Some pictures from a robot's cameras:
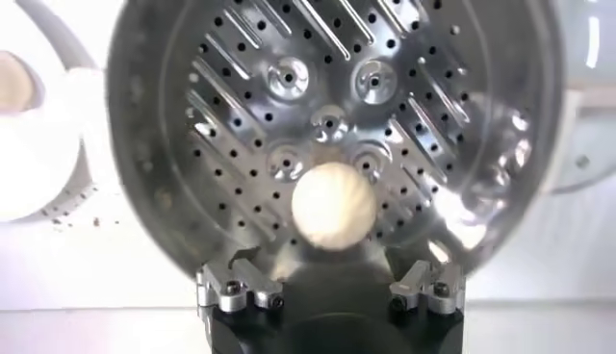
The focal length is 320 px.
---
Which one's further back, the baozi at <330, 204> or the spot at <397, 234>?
The spot at <397, 234>.
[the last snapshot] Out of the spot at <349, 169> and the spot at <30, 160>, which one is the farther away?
The spot at <30, 160>.
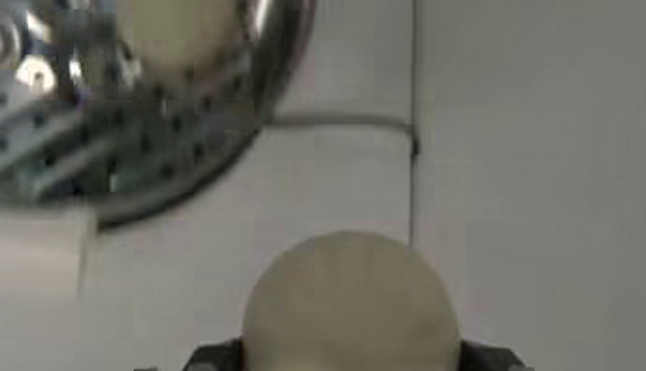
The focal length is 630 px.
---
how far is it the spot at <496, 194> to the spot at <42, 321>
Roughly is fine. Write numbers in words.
Seventeen inches.
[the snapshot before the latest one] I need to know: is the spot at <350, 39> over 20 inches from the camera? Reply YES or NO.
NO.
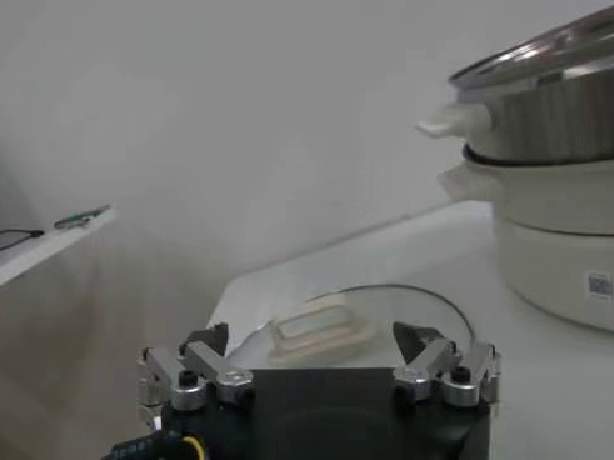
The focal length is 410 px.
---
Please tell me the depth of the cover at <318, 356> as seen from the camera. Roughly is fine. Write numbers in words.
Sixteen inches.
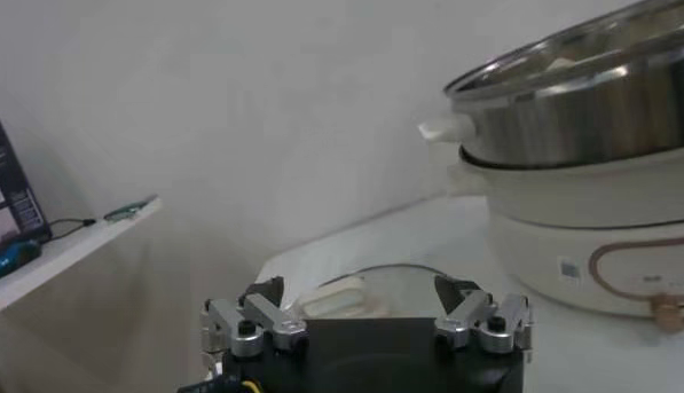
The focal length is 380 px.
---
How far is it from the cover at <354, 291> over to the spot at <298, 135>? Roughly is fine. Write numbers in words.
Sixteen inches.
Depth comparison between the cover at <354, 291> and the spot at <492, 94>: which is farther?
The cover at <354, 291>.
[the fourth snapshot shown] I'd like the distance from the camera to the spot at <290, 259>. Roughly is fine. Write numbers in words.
Twenty-nine inches.
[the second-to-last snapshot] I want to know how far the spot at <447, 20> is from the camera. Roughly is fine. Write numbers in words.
Twenty-five inches.
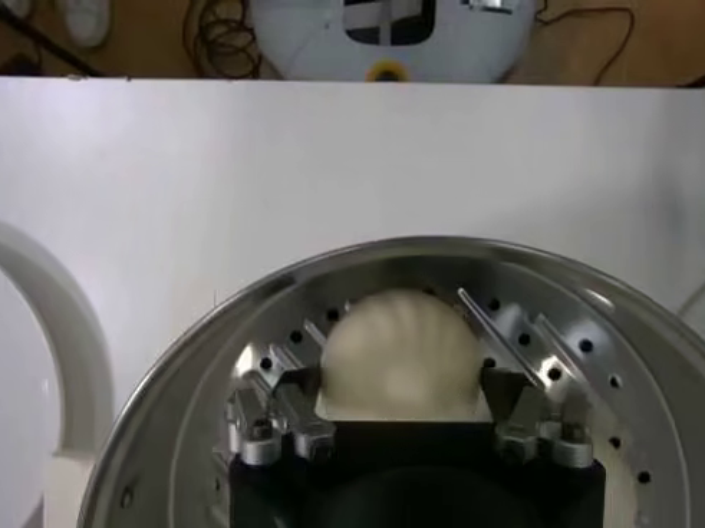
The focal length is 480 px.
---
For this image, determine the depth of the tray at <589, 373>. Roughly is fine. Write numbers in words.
Ten inches.
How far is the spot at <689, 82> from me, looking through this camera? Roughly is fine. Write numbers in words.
Forty-three inches.
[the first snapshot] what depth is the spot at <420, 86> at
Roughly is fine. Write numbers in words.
Eleven inches.
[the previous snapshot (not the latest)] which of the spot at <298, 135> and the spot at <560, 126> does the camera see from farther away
The spot at <298, 135>.
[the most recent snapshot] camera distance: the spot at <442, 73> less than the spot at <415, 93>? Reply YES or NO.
NO.
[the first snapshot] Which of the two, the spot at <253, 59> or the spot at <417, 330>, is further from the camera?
The spot at <253, 59>.
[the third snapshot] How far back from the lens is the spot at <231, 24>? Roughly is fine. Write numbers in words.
Twenty-six inches.
